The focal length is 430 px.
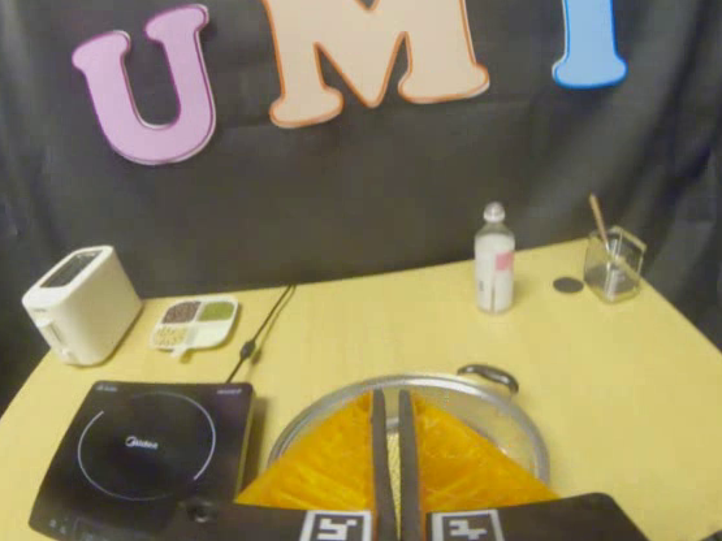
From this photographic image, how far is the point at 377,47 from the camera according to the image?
563 mm

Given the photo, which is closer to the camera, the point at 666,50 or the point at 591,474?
the point at 591,474

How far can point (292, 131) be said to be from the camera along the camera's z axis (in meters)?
0.65

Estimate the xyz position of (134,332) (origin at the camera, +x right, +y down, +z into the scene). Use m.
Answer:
(-0.450, 0.153, 0.743)

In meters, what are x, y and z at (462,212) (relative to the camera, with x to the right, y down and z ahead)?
(0.187, -0.119, 0.747)

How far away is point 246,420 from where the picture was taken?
0.47 m

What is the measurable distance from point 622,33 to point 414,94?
42.7cm

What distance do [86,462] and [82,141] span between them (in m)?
0.61

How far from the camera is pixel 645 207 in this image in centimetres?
73.3

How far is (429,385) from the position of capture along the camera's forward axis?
45.0cm

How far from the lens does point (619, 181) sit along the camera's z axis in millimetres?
695

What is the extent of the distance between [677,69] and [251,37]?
797 millimetres

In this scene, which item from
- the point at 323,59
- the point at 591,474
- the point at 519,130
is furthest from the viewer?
the point at 519,130

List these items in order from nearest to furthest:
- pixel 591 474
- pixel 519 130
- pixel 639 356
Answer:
pixel 591 474
pixel 639 356
pixel 519 130

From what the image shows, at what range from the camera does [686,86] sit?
58.0cm

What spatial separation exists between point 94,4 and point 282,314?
2.393 ft

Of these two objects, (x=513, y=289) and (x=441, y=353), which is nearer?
(x=441, y=353)

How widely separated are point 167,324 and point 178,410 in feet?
0.94

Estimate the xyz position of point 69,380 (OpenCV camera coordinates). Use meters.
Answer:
(-0.546, 0.256, 0.622)

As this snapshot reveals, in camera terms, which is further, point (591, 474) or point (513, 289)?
point (513, 289)

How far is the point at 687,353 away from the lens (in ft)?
1.52

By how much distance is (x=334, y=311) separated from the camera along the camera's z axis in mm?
743

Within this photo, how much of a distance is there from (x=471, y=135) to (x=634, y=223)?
440mm
